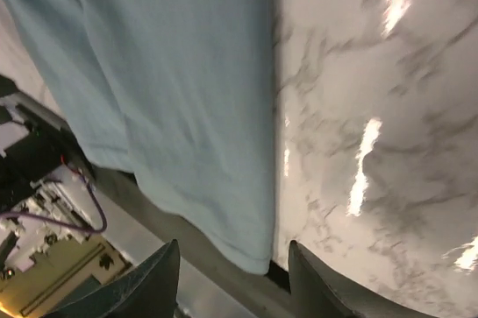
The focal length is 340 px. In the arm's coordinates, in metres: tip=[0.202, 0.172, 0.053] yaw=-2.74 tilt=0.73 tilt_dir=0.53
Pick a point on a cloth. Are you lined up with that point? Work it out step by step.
Cloth: at (158, 77)
Where the gripper would land, going straight down: (297, 185)
Error right in the picture ≈ -0.093 m
Error up in the picture ≈ 0.021 m
Picture right, in the arm's axes = (cos(yaw), sin(yaw)) = (cos(-2.74), sin(-2.74)) = (-0.920, -0.391)
Picture up, in the arm's axes = (-sin(yaw), cos(yaw)) = (0.391, -0.920)
Move = error right × picture right + error up × picture up = -0.093 × (-0.920, -0.391) + 0.021 × (0.391, -0.920) = (0.094, 0.017) m
Target = tip + move = (0.202, 0.172) + (0.094, 0.017) = (0.296, 0.189) m
Length of the move = √(0.094² + 0.017²) = 0.096 m
Lined up (within 0.02 m)? 0.096 ≥ 0.02, so no
